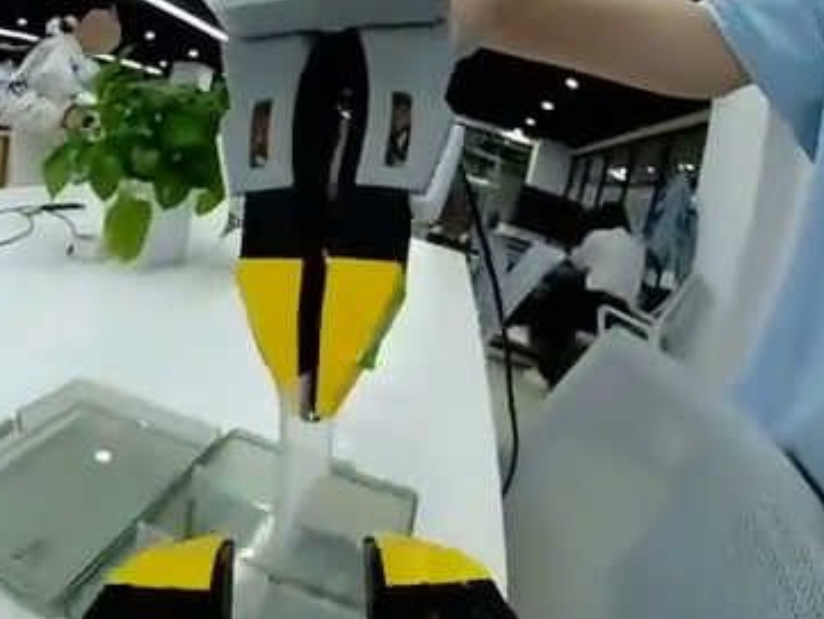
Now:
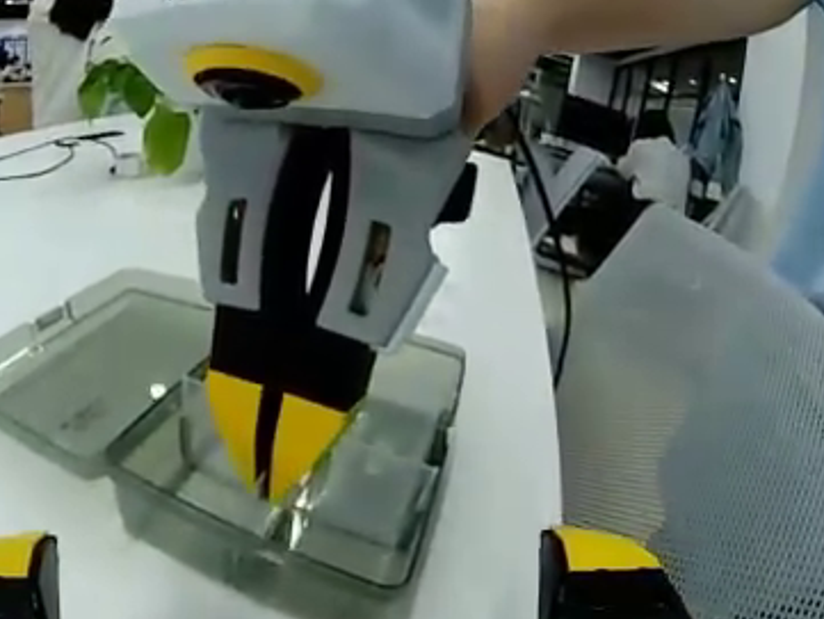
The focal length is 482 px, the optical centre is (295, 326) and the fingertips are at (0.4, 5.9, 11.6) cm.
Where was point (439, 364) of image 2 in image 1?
[384, 503]
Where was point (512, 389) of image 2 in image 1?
[458, 514]
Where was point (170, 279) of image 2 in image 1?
[123, 396]
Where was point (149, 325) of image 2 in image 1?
[102, 447]
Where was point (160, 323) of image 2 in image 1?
[114, 445]
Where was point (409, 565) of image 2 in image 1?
out of view
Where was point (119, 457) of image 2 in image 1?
[73, 606]
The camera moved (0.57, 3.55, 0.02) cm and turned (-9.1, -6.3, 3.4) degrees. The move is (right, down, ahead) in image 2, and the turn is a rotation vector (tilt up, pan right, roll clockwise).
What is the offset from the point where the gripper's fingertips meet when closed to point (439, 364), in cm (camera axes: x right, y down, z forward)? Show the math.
In image 1: (384, 503)
Lens distortion: too large to triangulate
Estimated depth: about 25.8 cm
Right of the camera: about 8.0 cm
Down from the camera: about 2.1 cm
From the fingertips = (right, down, depth) - fingertips = (8.0, 2.1, 25.8) - (0.4, 5.9, 11.6) = (7.6, -3.8, 14.2) cm
Is that point where the fingertips would close? no
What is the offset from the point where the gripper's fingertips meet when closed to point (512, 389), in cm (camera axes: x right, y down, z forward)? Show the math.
In image 1: (458, 514)
Lens distortion: too large to triangulate
Estimated depth: about 31.4 cm
Right of the camera: about 15.3 cm
Down from the camera: about 4.5 cm
From the fingertips = (right, down, depth) - fingertips = (15.3, 4.5, 31.4) - (0.4, 5.9, 11.6) = (14.9, -1.4, 19.8) cm
Is that point where the fingertips would close? no
